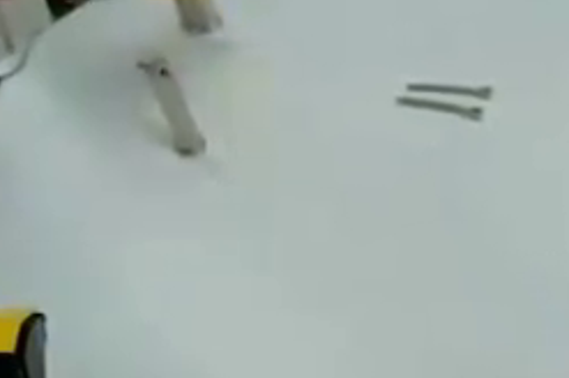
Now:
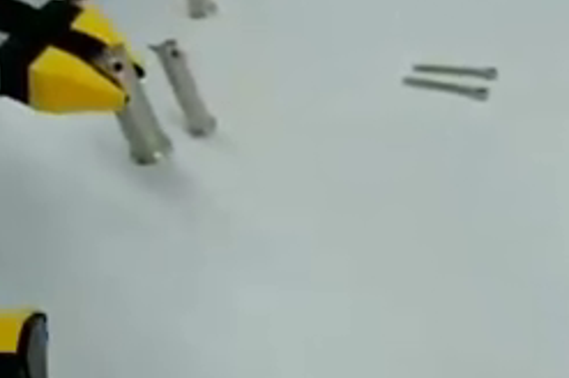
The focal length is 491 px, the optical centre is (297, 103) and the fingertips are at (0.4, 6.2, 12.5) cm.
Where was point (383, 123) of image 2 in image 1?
[377, 140]
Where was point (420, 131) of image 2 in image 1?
[414, 148]
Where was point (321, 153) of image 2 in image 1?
[314, 172]
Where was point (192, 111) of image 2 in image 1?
[181, 130]
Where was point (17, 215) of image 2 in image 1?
[4, 227]
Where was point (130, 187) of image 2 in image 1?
[121, 197]
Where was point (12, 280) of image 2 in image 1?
[0, 286]
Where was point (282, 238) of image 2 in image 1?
[274, 258]
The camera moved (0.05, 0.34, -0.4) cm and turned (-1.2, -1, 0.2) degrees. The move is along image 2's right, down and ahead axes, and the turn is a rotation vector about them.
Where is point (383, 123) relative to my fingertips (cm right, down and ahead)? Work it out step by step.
Same point in image 1: (377, 140)
Lens distortion: small
With the camera's turn undone = (377, 140) rotated by (1.2, 1, -0.2) degrees = (386, 129)
Parallax in y = 129 - 123 = 6 px, too small to triangulate
Depth by eye ≈ 26.9 cm
Right of the camera = (x - centre x) * depth / focal length = (383 - 297) * 26.9 / 491 = 4.7 cm
Down from the camera = (y - centre y) * depth / focal length = (123 - 103) * 26.9 / 491 = 1.1 cm
From the fingertips = (right, down, depth) - fingertips = (4.7, 1.1, 26.9) - (0.4, 6.2, 12.5) = (4.3, -5.1, 14.4) cm
Would closing now pinch that exact spot? no
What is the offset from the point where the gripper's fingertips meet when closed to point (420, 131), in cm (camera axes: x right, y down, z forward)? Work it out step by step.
Same point in image 1: (414, 148)
Lens distortion: small
With the camera's turn undone = (414, 148) rotated by (1.2, 1, -0.2) degrees = (423, 137)
Parallax in y = 137 - 131 = 6 px, too small to triangulate
Depth by eye ≈ 25.6 cm
Right of the camera = (x - centre x) * depth / focal length = (420 - 297) * 25.6 / 491 = 6.4 cm
Down from the camera = (y - centre y) * depth / focal length = (131 - 103) * 25.6 / 491 = 1.5 cm
From the fingertips = (right, down, depth) - fingertips = (6.4, 1.5, 25.6) - (0.4, 6.2, 12.5) = (6.0, -4.7, 13.1) cm
Would closing now pinch that exact spot? no
